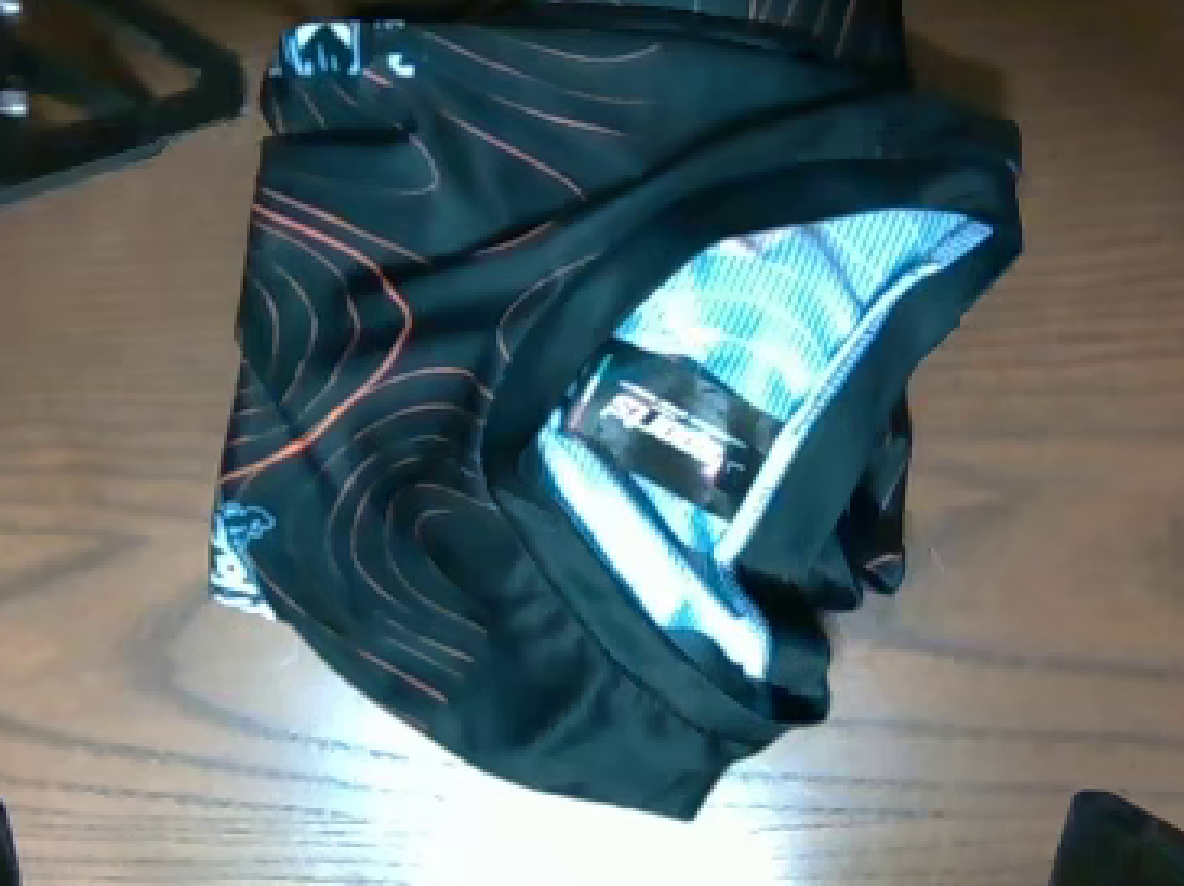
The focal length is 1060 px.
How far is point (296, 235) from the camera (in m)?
0.316
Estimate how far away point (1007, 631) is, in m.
0.314
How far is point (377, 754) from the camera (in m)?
0.350
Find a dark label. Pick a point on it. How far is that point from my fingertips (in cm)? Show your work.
Where the fingertips would meet: at (526, 878), depth ≈ 9.5 cm
Dark label: at (656, 413), depth ≈ 28.1 cm
Ahead = object depth - fingertip depth = 28.1 - 9.5 = 18.6 cm
Right of the fingertips ≈ 3.4 cm
Down from the fingertips ≈ -5.6 cm
Total distance = √(ahead² + right² + down²) = √(18.6² + 3.4² + (-5.6)²) = 19.7 cm
